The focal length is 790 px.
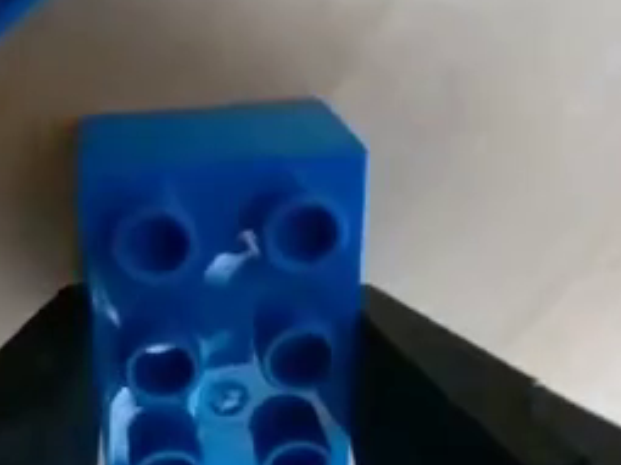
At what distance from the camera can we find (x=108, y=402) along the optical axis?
0.305 feet

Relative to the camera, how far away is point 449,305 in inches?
4.91

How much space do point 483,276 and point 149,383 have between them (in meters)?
0.055

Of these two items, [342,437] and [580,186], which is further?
[580,186]

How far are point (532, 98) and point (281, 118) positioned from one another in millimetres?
36

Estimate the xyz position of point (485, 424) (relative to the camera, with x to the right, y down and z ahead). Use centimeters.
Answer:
(1.4, 1.6, 7.2)

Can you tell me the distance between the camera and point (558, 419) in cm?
7.4

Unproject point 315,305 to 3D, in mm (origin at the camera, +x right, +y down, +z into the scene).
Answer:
(0, 8, 94)

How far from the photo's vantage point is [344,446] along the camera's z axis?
0.102 m

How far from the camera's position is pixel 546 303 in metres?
0.129

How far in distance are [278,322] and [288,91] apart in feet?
0.101

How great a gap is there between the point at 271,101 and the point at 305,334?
0.031 meters

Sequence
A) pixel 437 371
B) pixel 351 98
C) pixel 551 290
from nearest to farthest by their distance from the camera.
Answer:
1. pixel 437 371
2. pixel 351 98
3. pixel 551 290

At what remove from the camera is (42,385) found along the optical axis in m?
0.072

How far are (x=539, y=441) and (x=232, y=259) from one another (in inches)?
1.42

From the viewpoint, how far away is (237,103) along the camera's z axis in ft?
0.336

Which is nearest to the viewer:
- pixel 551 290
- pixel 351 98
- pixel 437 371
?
pixel 437 371

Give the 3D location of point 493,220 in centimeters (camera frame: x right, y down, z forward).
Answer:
(2.5, -0.2, 12.0)

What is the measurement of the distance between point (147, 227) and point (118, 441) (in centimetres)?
2.9

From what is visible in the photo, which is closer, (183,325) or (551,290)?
(183,325)

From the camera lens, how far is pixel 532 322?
0.130 m

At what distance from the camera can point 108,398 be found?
9.3cm
